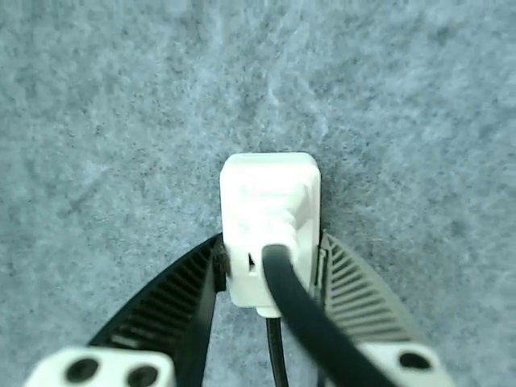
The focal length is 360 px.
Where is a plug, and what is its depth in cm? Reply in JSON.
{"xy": [270, 202], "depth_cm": 10.8}
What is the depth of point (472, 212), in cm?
12.2
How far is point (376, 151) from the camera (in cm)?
11.8
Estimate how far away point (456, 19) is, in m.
0.103
